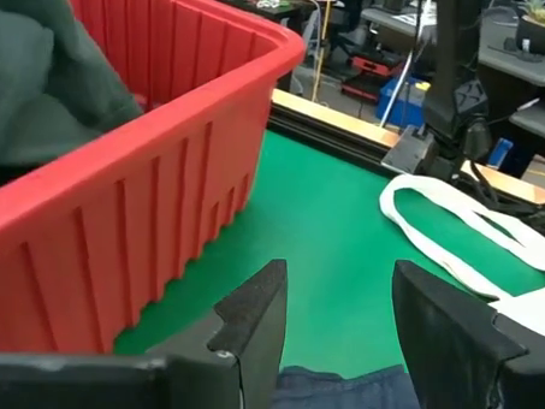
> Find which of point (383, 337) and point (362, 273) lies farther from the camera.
Point (362, 273)
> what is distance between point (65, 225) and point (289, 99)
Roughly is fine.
Roughly 63 cm
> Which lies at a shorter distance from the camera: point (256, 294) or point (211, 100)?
Point (256, 294)
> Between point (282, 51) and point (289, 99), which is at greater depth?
Point (289, 99)
